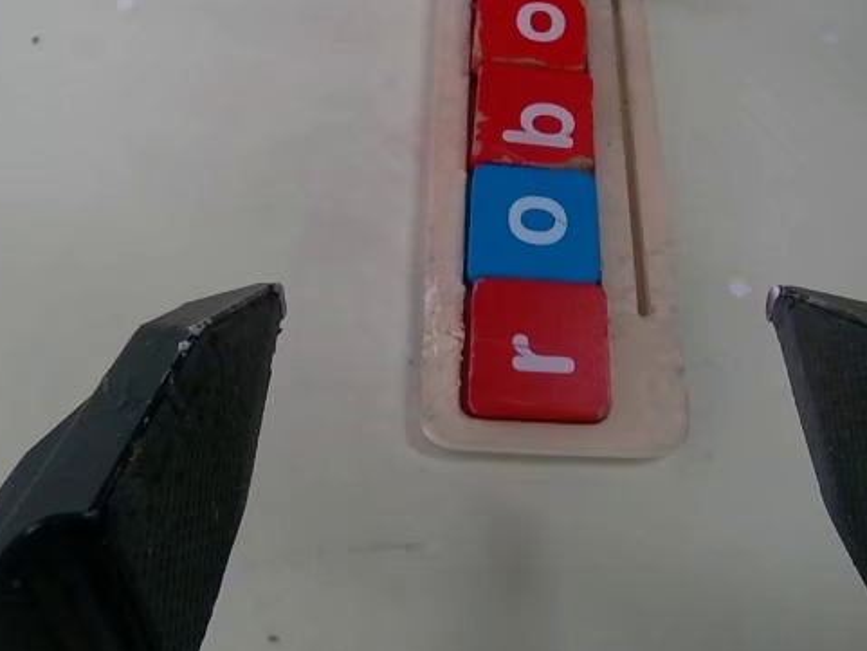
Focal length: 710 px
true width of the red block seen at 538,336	30 mm
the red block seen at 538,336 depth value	154 mm
